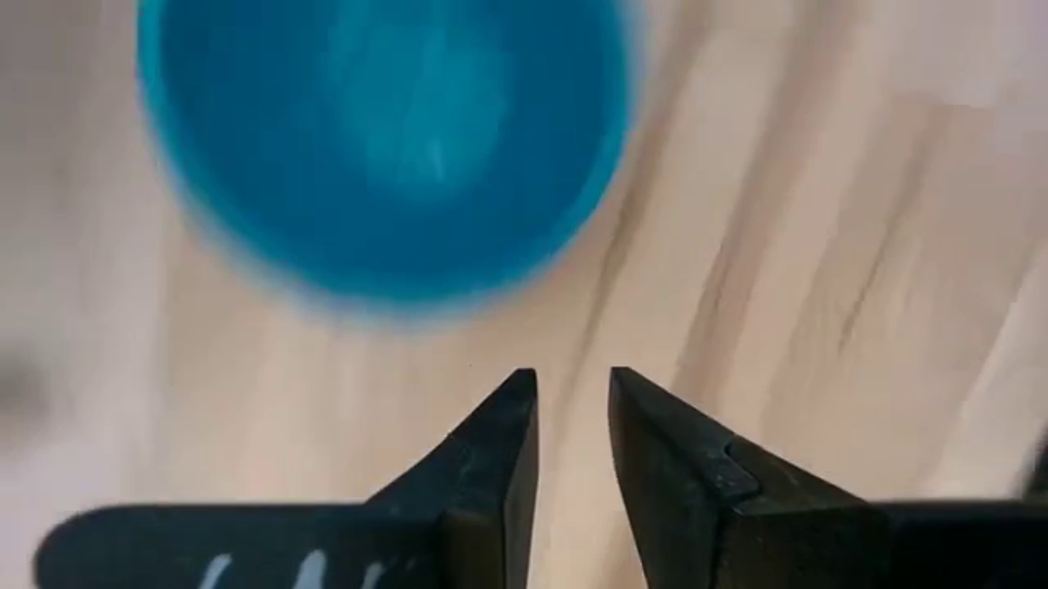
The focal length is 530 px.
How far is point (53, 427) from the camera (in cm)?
24.8
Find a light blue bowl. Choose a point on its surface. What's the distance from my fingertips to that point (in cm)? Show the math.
Where the fingertips would meet: at (577, 392), depth ≈ 11.0 cm
Light blue bowl: at (390, 131), depth ≈ 22.4 cm
Ahead = object depth − fingertip depth = 22.4 − 11.0 = 11.4 cm
Right of the fingertips ≈ -6.8 cm
Down from the fingertips ≈ -9.0 cm
Straight-line distance = √(ahead² + right² + down²) = √(11.4² + (-6.8)² + (-9.0)²) = 16.0 cm
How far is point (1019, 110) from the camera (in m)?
0.225
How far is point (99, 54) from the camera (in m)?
0.218
